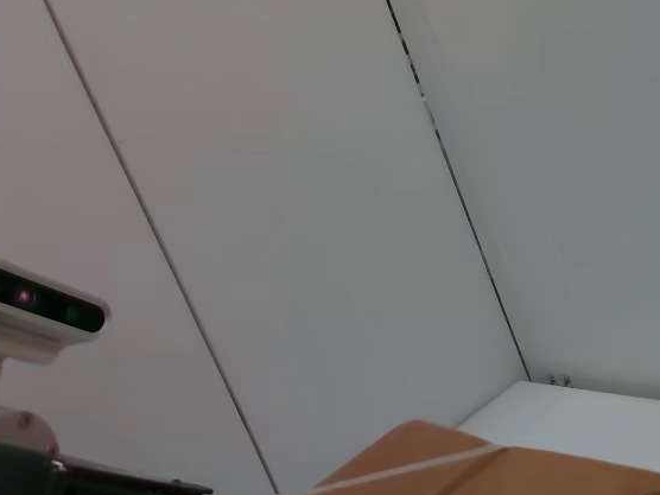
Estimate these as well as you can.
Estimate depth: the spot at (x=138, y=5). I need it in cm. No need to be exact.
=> 76 centimetres
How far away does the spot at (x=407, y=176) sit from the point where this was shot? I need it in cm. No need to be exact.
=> 92 centimetres
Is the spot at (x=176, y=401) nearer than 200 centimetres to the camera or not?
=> yes
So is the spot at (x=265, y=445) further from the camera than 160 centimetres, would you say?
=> no
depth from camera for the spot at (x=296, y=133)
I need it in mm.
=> 847 millimetres
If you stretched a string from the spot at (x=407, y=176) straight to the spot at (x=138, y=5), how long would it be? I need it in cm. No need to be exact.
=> 37 centimetres
